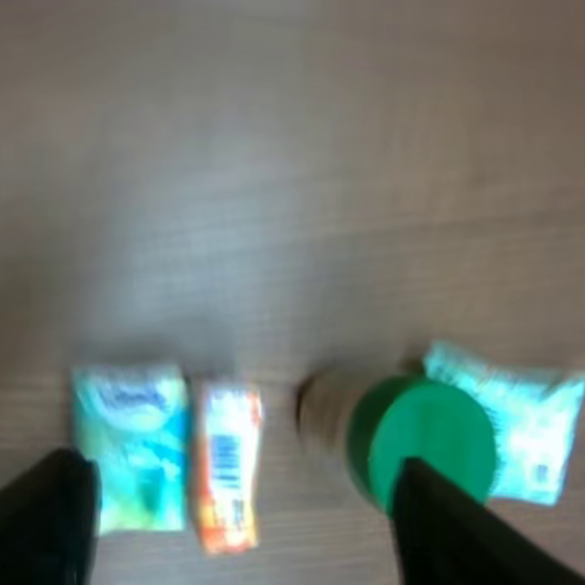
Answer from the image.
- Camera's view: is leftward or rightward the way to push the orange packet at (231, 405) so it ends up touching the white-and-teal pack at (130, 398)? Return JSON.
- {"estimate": "leftward"}
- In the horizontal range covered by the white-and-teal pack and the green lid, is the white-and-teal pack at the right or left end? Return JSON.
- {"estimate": "left"}
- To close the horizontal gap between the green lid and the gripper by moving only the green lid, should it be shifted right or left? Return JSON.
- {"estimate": "left"}
